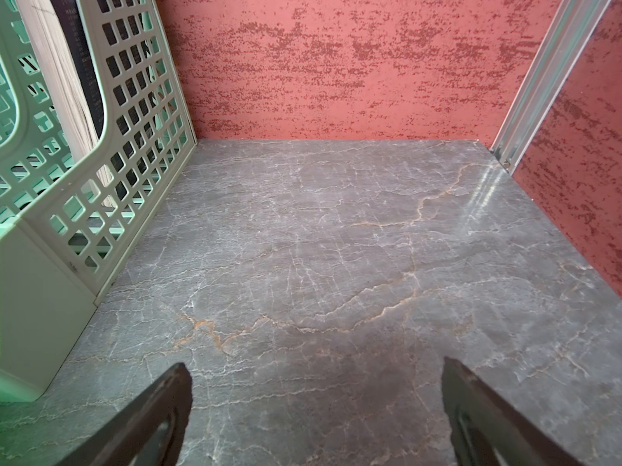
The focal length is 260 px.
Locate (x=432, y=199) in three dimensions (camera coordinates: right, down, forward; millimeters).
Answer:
(146, -38, 315)

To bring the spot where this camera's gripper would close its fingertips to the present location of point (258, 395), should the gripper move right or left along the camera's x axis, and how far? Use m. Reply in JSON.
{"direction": "left", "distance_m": 0.035}

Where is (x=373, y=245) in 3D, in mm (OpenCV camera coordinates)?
(63, 11, 265)

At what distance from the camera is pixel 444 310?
0.215 meters

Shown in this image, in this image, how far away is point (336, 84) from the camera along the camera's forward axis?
38.9 centimetres

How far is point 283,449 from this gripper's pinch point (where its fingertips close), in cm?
8.9

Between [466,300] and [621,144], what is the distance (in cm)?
25.5

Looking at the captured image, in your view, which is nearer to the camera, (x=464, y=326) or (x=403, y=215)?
(x=464, y=326)

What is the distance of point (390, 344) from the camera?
19.5cm

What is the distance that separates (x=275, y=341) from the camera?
7.75 inches

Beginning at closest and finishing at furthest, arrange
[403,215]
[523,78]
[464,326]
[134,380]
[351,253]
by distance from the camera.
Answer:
[134,380] < [464,326] < [351,253] < [403,215] < [523,78]

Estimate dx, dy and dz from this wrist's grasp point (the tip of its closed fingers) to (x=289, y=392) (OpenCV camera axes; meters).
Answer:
(-0.015, 0.048, 0.077)

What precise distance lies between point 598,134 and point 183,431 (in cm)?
46.8

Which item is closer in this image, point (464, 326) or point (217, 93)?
point (464, 326)

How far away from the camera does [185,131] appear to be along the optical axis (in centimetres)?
36.4

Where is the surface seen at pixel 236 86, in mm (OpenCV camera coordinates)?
(-113, -208, 394)

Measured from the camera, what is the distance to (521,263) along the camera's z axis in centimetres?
24.9

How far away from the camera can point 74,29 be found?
0.196 m

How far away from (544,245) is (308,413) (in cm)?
27.5

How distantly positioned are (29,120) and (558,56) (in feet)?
1.963

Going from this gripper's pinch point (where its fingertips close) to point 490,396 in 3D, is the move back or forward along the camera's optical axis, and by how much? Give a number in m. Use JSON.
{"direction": "back", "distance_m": 0.018}

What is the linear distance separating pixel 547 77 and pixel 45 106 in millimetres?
590

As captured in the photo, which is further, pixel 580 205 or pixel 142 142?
pixel 580 205

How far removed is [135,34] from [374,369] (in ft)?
1.179

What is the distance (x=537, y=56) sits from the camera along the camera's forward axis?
351 millimetres

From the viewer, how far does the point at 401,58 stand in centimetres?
36.4

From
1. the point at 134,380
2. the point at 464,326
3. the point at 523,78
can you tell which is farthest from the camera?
the point at 523,78
